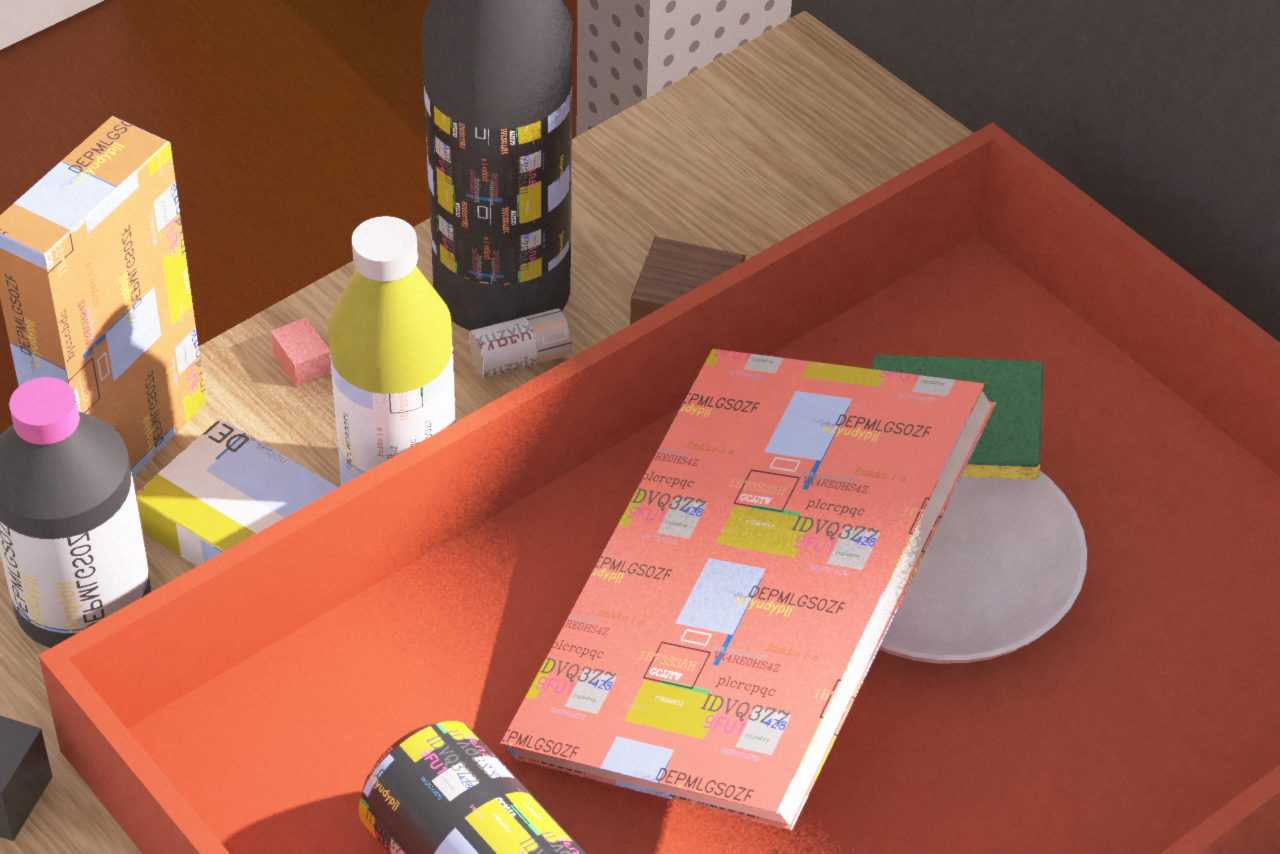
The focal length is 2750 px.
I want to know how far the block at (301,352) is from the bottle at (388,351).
0.17 m.

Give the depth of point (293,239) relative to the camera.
2.68 m.

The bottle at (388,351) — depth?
1.30 m.

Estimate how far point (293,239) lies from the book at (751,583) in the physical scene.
1.48 m.

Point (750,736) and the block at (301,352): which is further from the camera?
The block at (301,352).

